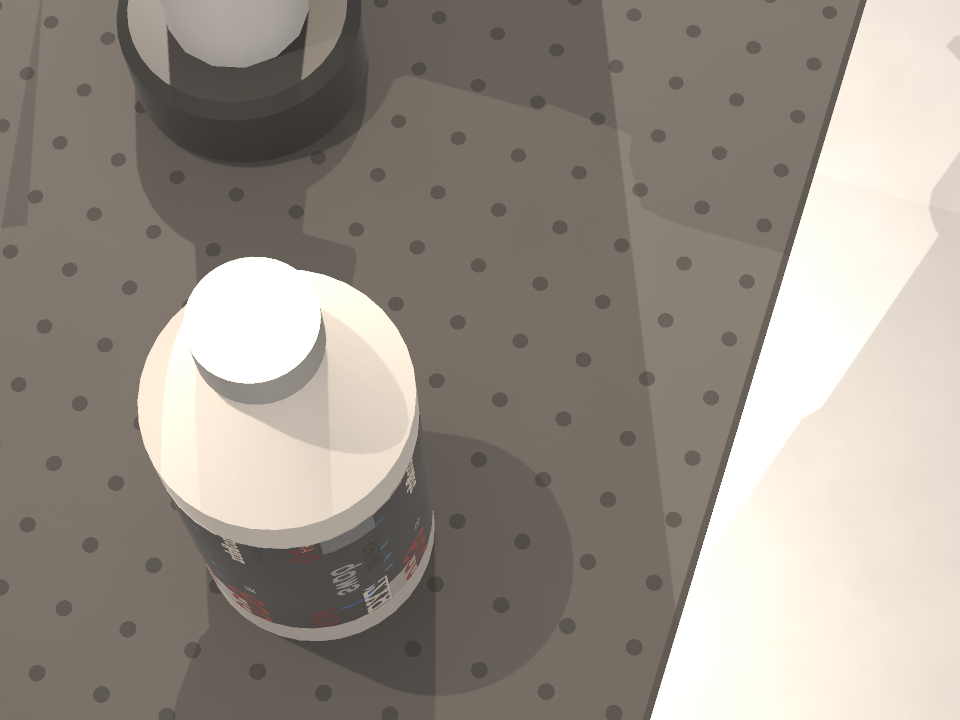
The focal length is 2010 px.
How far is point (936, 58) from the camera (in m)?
1.469
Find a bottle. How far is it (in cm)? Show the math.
Position in the image: (292, 447)
Edges: (175, 506), (415, 386)
Span in pixels = sqrt((415 - 175)^2 + (506 - 386)^2) = 268 px
Actual span: about 6.4 cm
Depth = focal length * actual span / span in pixels = 2010 * 6.4 / 268 = 48.0 cm
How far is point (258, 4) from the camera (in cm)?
57.0
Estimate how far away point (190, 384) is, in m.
0.457
